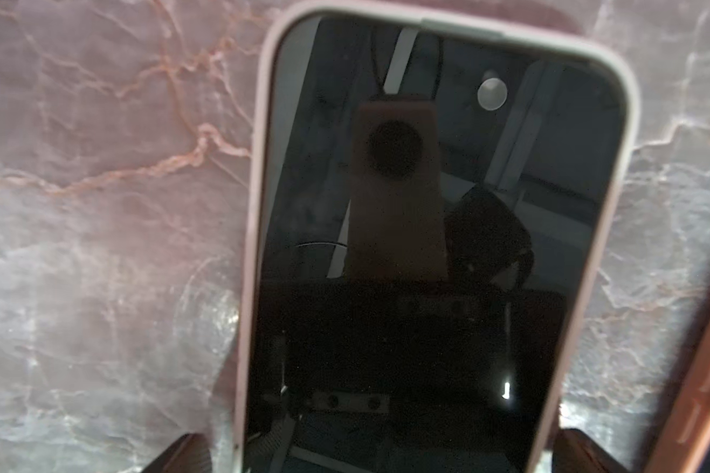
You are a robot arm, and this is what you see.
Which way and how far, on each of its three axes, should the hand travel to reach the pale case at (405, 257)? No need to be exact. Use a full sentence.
Your fingertips get to the pale case at (405, 257) if you move the hand 5 millimetres right, 48 millimetres up and 9 millimetres forward.
